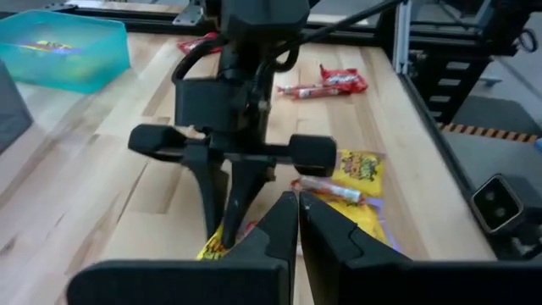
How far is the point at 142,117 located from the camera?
37.8cm

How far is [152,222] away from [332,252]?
244 millimetres

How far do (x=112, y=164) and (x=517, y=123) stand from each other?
2.361 m

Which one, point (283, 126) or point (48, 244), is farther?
point (283, 126)

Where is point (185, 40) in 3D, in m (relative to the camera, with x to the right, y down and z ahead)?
(-0.180, -0.234, 0.557)

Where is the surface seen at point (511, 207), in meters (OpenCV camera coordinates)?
(0.211, 0.047, 0.240)

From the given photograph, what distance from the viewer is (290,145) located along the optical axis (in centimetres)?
22.7

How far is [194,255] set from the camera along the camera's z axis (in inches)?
9.60

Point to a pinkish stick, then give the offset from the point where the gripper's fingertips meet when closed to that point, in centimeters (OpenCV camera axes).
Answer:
(328, 188), offset (4.6, 1.5, 17.2)

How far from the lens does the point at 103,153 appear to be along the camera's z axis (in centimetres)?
32.7

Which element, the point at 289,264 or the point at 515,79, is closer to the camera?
the point at 289,264

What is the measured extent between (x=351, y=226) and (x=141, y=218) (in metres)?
0.249

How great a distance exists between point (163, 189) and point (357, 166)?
0.213m

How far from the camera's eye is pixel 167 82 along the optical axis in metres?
0.443

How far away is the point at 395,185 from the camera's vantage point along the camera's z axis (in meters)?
0.310

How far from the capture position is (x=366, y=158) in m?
0.312

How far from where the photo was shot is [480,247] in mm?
259

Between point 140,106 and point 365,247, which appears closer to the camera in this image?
point 365,247
